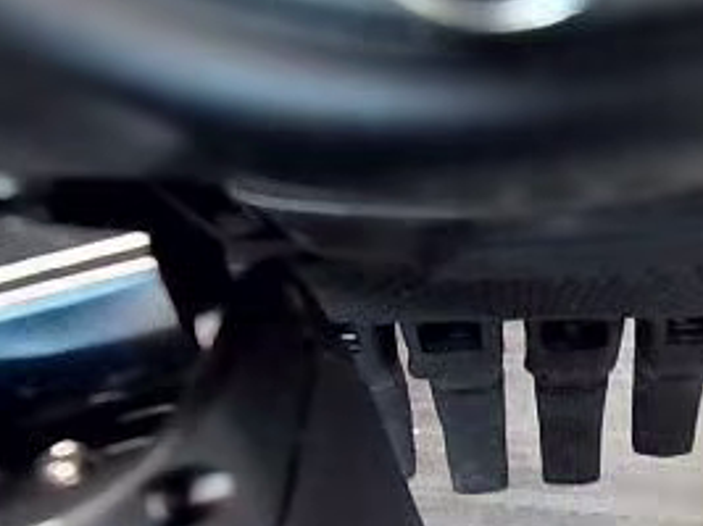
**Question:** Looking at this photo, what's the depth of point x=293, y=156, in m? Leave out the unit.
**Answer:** 0.058

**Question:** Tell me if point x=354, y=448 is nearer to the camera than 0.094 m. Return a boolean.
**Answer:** true

